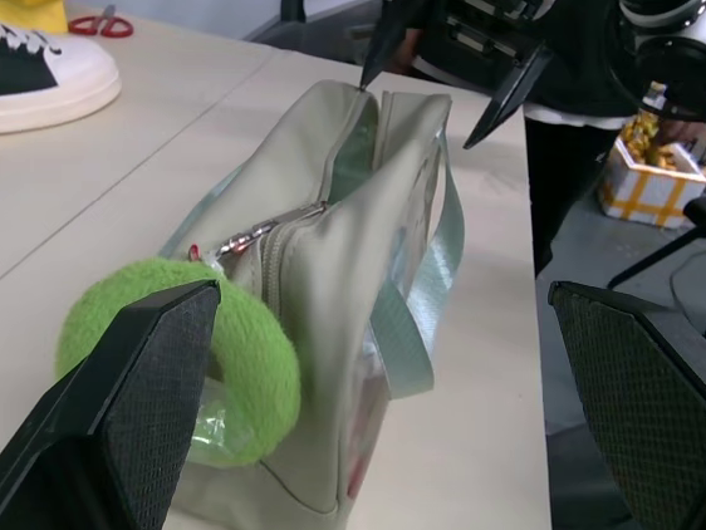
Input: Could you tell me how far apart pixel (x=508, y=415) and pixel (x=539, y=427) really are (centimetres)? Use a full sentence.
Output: The Euclidean distance from pixel (x=508, y=415) to pixel (x=539, y=427) measures 2.0 centimetres.
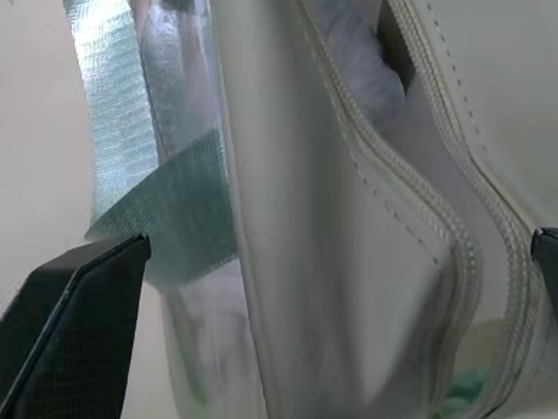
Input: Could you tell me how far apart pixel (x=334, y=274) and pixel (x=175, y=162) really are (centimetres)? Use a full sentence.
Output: The Euclidean distance from pixel (x=334, y=274) to pixel (x=175, y=162) measures 3.8 centimetres.
